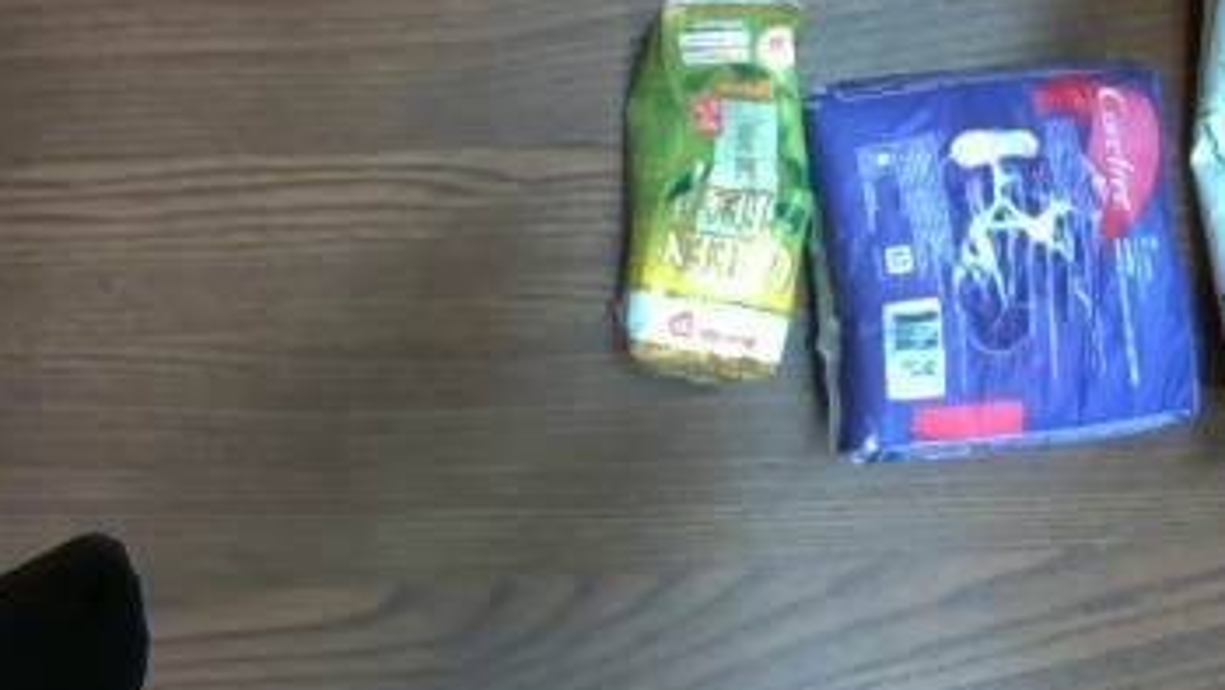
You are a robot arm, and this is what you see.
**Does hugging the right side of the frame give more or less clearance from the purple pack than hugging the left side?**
Less

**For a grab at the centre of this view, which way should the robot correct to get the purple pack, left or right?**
Right

